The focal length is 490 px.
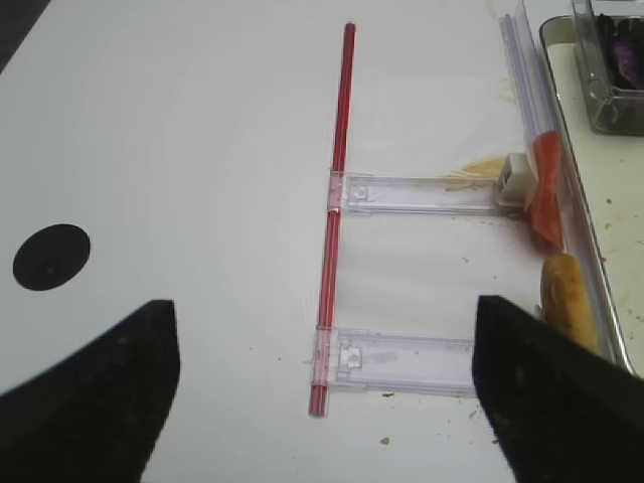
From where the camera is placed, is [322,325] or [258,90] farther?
[258,90]

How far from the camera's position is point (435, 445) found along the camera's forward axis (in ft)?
0.978

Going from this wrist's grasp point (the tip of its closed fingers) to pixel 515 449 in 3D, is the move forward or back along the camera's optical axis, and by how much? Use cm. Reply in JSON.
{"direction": "back", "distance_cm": 2.1}

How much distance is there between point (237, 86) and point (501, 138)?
0.255 meters

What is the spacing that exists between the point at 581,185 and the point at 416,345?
180 millimetres

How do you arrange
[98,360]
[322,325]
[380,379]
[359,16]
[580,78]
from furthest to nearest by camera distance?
[359,16]
[580,78]
[322,325]
[380,379]
[98,360]

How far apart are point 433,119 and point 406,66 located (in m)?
0.075

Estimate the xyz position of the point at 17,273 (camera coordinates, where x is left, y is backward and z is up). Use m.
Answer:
(0.237, -0.385, -0.043)

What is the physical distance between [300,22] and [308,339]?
360mm

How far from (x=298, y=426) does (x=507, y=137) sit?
11.50 inches

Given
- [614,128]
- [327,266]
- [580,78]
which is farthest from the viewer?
[580,78]

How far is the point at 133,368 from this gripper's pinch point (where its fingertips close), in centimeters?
4.5

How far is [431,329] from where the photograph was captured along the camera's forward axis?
1.106 ft

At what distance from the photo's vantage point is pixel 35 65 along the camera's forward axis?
0.529m

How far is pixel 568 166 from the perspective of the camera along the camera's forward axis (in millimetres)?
395

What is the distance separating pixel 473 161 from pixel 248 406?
0.263m

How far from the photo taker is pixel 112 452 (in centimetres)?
8.7

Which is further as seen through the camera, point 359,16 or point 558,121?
point 359,16

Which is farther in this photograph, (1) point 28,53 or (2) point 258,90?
(1) point 28,53

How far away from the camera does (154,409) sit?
0.348 ft

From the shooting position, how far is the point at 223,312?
1.164ft

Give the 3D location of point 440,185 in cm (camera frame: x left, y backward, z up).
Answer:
(-9.6, -40.5, 2.7)

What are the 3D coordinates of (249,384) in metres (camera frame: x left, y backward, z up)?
(0.049, -0.325, -0.110)

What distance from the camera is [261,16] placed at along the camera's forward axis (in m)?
0.553

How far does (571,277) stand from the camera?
0.258m

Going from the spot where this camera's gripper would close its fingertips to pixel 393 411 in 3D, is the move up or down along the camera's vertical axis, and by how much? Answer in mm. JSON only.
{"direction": "down", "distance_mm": 93}

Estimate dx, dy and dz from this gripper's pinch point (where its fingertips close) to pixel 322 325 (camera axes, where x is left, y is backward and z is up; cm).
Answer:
(0.2, -22.3, -4.7)
